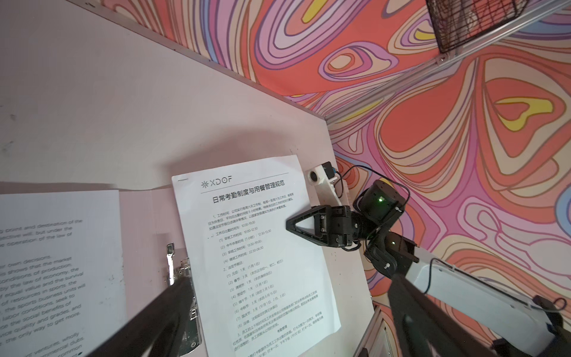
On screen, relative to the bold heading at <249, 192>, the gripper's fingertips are lower.
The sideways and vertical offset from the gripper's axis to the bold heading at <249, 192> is 2.3 inches to the left and 3.1 inches down.
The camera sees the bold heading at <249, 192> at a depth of 12.5 inches.
